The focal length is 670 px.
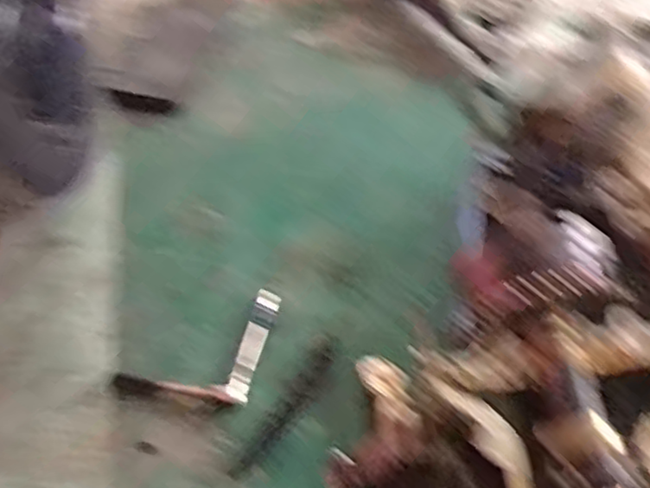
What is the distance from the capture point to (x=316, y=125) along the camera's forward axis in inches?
49.45

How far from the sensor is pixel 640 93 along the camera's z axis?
916 millimetres

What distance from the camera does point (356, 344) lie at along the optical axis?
955 mm

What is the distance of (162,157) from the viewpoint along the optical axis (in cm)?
119.8

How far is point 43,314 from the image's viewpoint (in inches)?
41.97

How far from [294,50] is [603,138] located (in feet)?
1.79

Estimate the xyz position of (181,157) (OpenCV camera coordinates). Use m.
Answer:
(-0.254, -0.155, 1.206)

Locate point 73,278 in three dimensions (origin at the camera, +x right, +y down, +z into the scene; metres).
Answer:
(-0.407, 0.056, 1.112)

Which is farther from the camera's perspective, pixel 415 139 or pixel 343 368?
pixel 415 139

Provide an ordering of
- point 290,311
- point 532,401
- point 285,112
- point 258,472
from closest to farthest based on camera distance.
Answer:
point 532,401 → point 258,472 → point 290,311 → point 285,112

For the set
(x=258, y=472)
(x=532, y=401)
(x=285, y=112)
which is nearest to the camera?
(x=532, y=401)

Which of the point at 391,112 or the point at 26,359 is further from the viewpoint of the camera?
the point at 391,112

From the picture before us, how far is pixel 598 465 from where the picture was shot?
0.31 metres

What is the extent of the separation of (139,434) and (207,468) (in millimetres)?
110

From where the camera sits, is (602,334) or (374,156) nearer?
(602,334)

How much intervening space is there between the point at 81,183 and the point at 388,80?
57.5cm

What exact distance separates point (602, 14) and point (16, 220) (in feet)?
3.75

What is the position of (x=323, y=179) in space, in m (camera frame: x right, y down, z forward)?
(-0.002, -0.125, 1.299)

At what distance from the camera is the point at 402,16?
1.30 m

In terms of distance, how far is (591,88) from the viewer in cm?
96.5

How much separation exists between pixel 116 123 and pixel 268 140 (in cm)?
26.4

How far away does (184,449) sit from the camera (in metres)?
0.93

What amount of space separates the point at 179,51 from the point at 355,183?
510 mm
